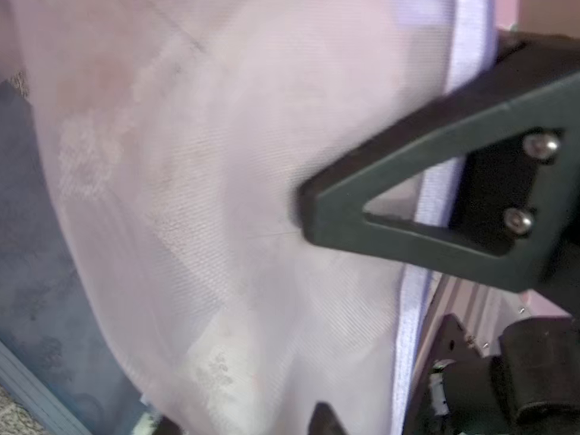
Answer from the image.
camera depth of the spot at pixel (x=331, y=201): 8.6 centimeters
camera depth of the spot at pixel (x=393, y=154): 8.5 centimeters
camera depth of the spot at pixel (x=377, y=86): 8.8 centimeters
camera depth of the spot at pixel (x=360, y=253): 9.4 centimeters
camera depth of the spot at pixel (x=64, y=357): 22.0 centimeters
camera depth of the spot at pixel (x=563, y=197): 10.0 centimeters
